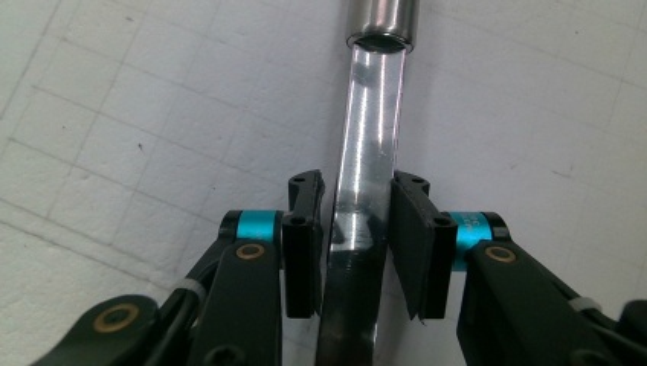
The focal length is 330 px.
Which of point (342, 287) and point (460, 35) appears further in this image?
point (460, 35)

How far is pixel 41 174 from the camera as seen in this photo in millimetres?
112

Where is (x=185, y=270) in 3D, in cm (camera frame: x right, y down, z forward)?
(-4.6, 2.9, 10.9)

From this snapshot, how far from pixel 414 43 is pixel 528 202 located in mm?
66

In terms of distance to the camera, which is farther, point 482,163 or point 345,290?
point 482,163

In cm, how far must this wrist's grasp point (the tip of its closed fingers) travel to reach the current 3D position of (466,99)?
5.4

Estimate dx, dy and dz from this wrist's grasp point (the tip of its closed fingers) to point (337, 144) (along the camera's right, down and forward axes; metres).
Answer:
(-0.005, -0.021, 0.000)

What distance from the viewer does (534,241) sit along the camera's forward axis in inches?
4.34

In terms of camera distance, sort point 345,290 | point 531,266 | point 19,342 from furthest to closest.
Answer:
point 19,342 > point 345,290 > point 531,266

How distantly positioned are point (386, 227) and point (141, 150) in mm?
86

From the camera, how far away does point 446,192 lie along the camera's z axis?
4.40 inches

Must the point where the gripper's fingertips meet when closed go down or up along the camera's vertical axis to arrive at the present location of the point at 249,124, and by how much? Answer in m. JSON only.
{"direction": "up", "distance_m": 0.028}

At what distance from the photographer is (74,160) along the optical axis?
113 mm

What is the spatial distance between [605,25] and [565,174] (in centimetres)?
5.7

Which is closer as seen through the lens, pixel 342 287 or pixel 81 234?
pixel 342 287

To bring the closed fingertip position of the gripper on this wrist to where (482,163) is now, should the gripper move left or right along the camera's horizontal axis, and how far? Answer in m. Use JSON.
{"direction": "right", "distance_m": 0.045}

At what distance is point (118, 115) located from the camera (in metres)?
0.11

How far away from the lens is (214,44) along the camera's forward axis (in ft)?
0.38

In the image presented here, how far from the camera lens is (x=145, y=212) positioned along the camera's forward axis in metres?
0.11

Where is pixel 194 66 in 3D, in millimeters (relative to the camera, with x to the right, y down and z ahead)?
(-46, -41, 116)

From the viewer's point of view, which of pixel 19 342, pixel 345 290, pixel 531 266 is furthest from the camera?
pixel 19 342

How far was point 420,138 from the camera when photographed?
11.4 centimetres

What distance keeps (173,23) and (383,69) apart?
0.08 meters

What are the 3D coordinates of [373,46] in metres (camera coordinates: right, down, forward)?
(0.014, -0.038, 0.091)

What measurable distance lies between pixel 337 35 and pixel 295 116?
3.3cm

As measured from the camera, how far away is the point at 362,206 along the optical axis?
0.09 meters

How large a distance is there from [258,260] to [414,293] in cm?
3.6
